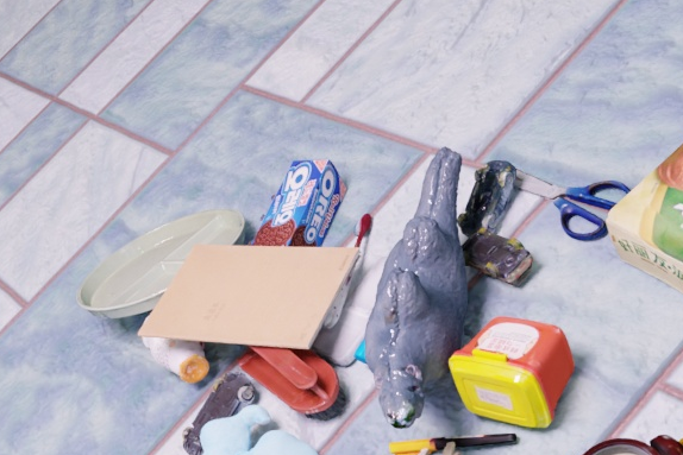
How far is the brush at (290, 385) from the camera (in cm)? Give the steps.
Edges: (250, 347), (330, 409)
Real size across the view ≈ 10.4 cm
Size in pixels = sqrt((330 - 250)^2 + (409 - 347)^2) = 101 px
Focal length ≈ 1090 px
Distance = focal length * real size / size in pixels = 1090 * 10.4 / 101 = 112.2 cm
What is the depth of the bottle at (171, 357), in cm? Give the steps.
Edges: (142, 337), (207, 373)
Real size across the view ≈ 8.6 cm
Size in pixels = sqrt((207 - 142)^2 + (373 - 337)^2) = 74 px
Distance = focal length * real size / size in pixels = 1090 * 8.6 / 74 = 126.7 cm
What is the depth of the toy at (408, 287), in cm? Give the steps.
Edges: (460, 154), (387, 419)
Real size across the view ≈ 26.2 cm
Size in pixels = sqrt((460 - 387)^2 + (419 - 154)^2) = 275 px
Distance = focal length * real size / size in pixels = 1090 * 26.2 / 275 = 103.8 cm
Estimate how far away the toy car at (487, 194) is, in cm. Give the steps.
Edges: (501, 160), (471, 236)
Real size across the view ≈ 8.7 cm
Size in pixels = sqrt((501 - 471)^2 + (236 - 160)^2) = 82 px
Distance = focal length * real size / size in pixels = 1090 * 8.7 / 82 = 115.6 cm
